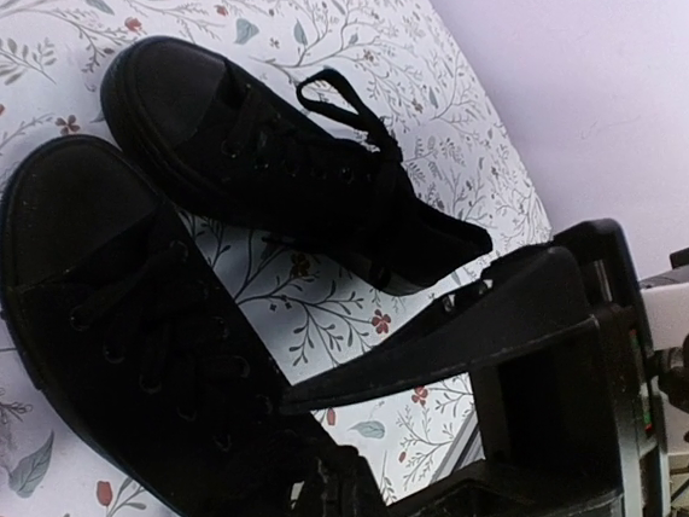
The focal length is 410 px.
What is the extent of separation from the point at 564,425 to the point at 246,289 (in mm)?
166

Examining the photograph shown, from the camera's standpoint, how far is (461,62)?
57.0 centimetres

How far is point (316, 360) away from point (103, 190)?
0.492 feet

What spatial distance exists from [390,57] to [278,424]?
39.4cm

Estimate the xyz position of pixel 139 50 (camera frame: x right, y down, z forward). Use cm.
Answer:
(-9.4, -9.6, 15.6)

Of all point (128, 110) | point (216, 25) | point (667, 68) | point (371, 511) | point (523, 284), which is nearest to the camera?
point (371, 511)

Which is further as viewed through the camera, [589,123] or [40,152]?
[589,123]

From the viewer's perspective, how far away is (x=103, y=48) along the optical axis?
18.7cm

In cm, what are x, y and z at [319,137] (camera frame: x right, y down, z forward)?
(-1.3, -6.5, 21.3)

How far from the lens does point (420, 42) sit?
1.589ft

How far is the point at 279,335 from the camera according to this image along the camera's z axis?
221 millimetres

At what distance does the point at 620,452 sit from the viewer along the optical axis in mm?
83

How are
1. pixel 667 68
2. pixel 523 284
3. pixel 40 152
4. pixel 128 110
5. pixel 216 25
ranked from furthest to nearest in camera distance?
pixel 667 68 > pixel 216 25 > pixel 128 110 > pixel 40 152 > pixel 523 284

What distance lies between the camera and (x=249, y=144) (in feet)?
0.609

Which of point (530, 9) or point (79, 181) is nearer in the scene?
point (79, 181)

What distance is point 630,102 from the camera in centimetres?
50.7

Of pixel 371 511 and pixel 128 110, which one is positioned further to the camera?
pixel 128 110

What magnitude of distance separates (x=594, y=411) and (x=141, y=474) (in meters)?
0.151

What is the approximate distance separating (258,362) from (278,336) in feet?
0.221

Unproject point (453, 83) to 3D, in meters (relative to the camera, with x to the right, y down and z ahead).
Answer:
(0.147, -0.235, 0.510)

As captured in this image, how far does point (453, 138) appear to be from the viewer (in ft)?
1.472

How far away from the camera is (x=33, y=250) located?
0.115 meters

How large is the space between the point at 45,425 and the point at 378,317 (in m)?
0.211
